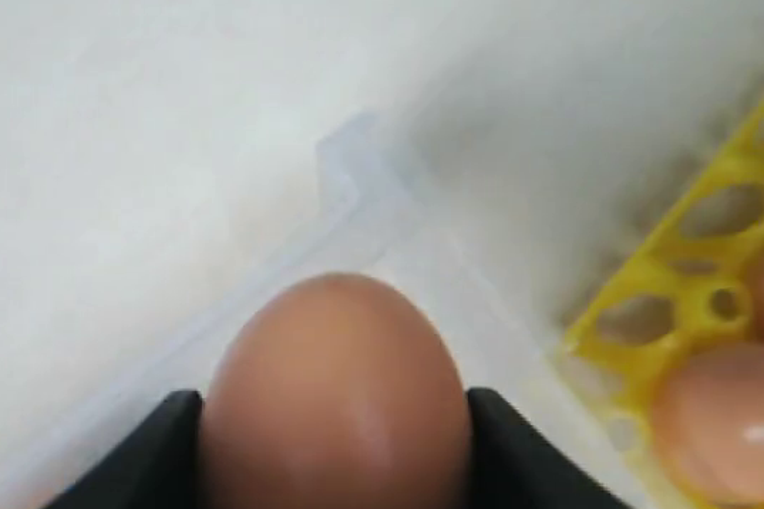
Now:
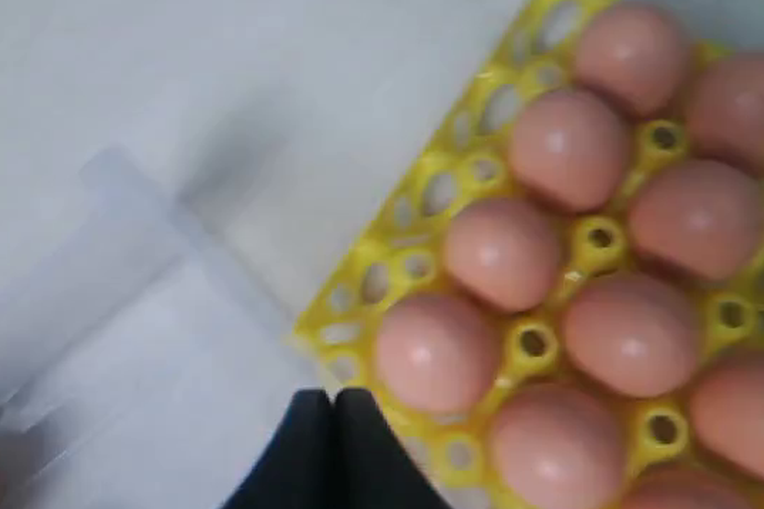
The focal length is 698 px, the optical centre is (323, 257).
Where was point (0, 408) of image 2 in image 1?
hidden
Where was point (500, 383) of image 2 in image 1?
out of view
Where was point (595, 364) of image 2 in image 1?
out of view
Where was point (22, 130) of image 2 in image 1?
[168, 89]
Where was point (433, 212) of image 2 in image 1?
[706, 233]
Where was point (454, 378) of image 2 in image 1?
out of view
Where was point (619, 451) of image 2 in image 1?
out of view
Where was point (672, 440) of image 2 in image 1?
out of view
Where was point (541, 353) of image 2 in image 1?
out of view
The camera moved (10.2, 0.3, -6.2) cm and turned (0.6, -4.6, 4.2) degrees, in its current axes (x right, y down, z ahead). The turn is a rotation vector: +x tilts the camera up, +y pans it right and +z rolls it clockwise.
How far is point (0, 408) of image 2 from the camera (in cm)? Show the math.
Match in image 1: hidden, so can't triangulate
Estimated depth ≈ 29.9 cm
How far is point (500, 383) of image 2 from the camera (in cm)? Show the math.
Match in image 1: out of view, so can't triangulate
Estimated depth ≈ 24.3 cm
